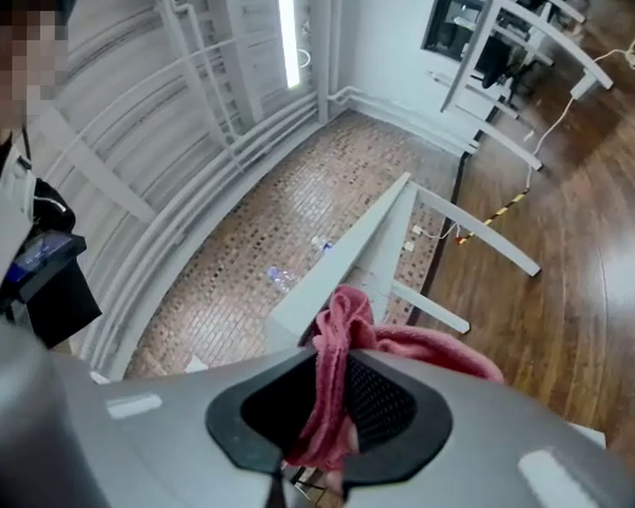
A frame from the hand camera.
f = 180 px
- What's farther from the viewpoint: the point at (x=474, y=329) or the point at (x=489, y=149)?
A. the point at (x=474, y=329)
B. the point at (x=489, y=149)
- B
- How long would a straight line from the point at (x=447, y=140) to the point at (x=474, y=329) be?
A. 5.7 feet
B. 9.6 feet
- B
- How far is the point at (x=321, y=191) from me, looking through this camera?
A. 3.0 feet
B. 11.1 feet
C. 7.2 feet
D. 4.7 feet
- C
- is the point at (x=254, y=349) nearer to camera compared to the point at (x=443, y=139)
A. No
B. Yes
- B
- In this picture, how far from the camera is the point at (x=447, y=140)?
A. 4.0 feet
B. 7.3 feet
- B
- Say the depth of the point at (x=326, y=152).
A. 4.6 feet
B. 8.1 feet
- B
- What's the as-the-crow-flies distance from the point at (x=443, y=139) to the point at (x=254, y=349)?
A. 123.3 feet
B. 58.3 feet
C. 13.1 feet
D. 27.6 feet
- C
